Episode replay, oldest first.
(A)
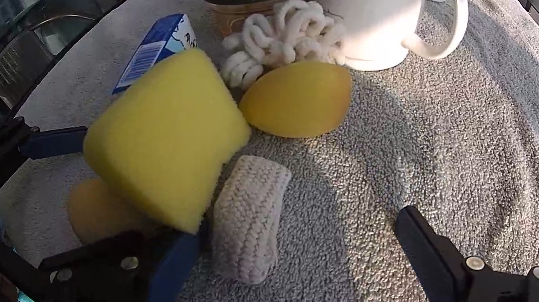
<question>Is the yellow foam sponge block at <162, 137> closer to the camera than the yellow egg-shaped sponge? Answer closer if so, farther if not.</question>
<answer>closer</answer>
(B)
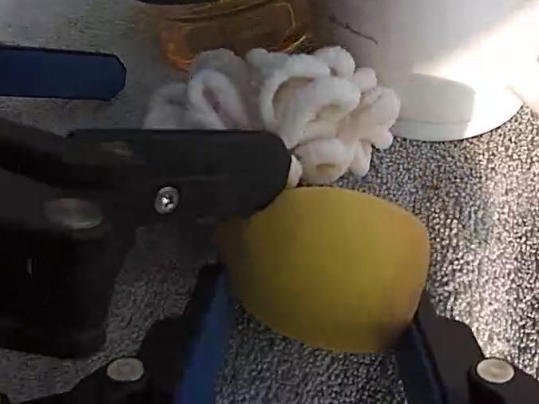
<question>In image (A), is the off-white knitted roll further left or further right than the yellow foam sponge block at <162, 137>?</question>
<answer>right</answer>
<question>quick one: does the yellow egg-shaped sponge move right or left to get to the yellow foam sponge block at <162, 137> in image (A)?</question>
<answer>left</answer>
